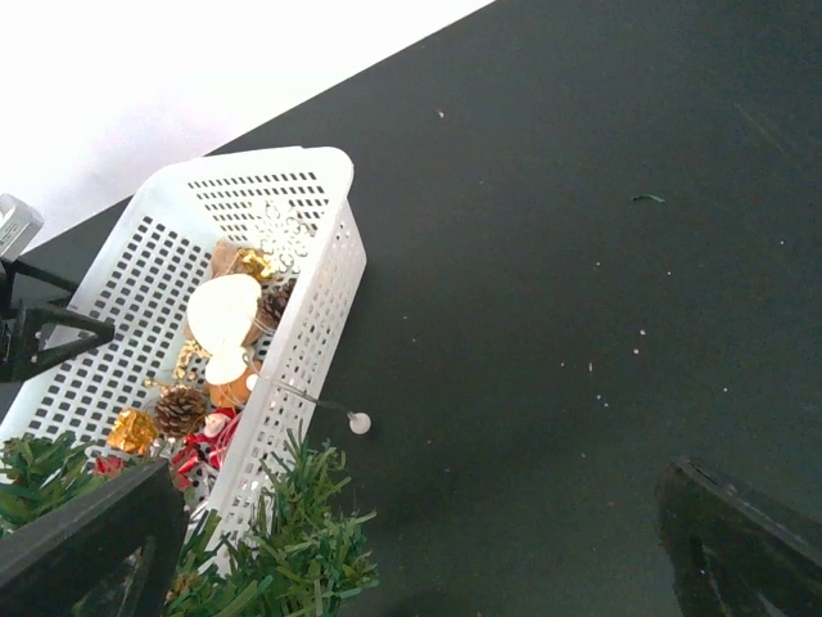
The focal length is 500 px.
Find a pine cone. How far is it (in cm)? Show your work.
Pixel: (181, 410)
Endpoints: (154, 411), (206, 411)
Span in pixels = 206 - 154 = 52 px
Actual span: about 4.4 cm
Depth = focal length * actual span / span in pixels = 500 * 4.4 / 52 = 42.3 cm
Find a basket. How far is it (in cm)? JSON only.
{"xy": [198, 202], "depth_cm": 50.0}
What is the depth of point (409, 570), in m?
0.33
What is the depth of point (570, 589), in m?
0.28
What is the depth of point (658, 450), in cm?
29.6
